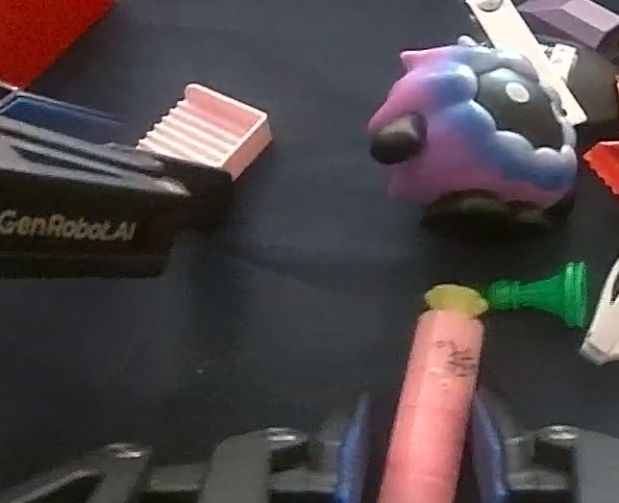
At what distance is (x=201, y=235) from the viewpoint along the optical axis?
0.699 ft

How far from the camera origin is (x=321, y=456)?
99 millimetres

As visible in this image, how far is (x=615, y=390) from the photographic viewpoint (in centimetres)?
16.0

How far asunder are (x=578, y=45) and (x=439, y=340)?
0.406ft

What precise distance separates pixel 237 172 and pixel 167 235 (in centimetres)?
7.5

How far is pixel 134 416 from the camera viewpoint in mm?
183

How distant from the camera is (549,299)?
171 millimetres

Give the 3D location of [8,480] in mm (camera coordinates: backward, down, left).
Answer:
(-179, 62, 85)

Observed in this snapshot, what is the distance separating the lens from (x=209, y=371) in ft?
0.61

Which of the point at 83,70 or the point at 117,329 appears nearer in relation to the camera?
the point at 117,329

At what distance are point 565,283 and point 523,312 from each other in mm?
15

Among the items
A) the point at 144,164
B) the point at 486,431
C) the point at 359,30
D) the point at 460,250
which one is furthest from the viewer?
the point at 359,30

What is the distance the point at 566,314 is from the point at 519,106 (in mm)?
53

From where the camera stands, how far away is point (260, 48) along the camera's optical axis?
10.17 inches

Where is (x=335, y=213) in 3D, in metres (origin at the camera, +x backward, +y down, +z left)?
(-0.209, -0.011, -0.008)

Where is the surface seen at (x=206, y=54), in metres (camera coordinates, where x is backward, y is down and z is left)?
(-0.263, -0.074, 0.040)

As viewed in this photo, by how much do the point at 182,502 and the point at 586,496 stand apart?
50mm

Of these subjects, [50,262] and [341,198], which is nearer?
[50,262]

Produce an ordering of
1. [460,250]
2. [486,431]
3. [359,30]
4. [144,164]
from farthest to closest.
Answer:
[359,30]
[460,250]
[144,164]
[486,431]

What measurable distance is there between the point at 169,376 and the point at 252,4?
0.16 metres

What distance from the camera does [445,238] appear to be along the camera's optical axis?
195 mm

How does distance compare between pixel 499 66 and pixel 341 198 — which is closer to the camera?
pixel 499 66

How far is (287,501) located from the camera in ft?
0.30
